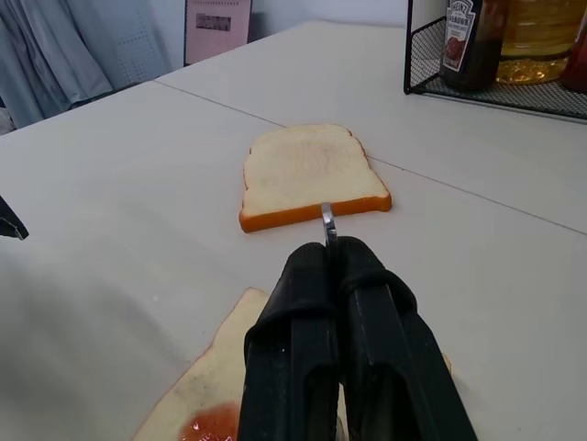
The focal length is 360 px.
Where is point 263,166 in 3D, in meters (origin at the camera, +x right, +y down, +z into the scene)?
(-0.023, -0.048, 0.326)

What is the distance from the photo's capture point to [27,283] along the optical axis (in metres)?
0.269

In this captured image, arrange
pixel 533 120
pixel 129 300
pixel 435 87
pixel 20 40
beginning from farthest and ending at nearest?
1. pixel 20 40
2. pixel 435 87
3. pixel 533 120
4. pixel 129 300

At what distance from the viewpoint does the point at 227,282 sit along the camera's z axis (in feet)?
0.786

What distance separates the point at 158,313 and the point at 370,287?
0.190m

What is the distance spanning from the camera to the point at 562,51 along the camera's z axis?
374 millimetres

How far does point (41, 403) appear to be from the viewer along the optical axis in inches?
7.47

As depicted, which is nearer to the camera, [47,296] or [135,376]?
[135,376]

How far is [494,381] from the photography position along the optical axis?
0.167 m

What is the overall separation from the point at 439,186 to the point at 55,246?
0.318m

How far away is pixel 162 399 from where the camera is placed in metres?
0.173

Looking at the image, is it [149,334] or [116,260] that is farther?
[116,260]

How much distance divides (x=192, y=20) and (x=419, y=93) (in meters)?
0.940

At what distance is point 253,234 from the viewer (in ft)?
0.900

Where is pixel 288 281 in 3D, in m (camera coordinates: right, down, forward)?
(0.000, 0.013, 0.076)

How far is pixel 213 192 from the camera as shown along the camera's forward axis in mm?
329

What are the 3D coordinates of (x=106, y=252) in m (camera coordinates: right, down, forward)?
(-0.143, 0.025, 0.283)

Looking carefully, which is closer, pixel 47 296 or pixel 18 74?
pixel 47 296

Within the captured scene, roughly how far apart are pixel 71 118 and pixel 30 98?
94.9 cm

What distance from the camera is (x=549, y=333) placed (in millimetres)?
181

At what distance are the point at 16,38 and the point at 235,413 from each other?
4.994ft

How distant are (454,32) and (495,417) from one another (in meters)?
0.388

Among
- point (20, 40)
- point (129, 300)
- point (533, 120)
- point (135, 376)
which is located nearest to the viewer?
point (135, 376)
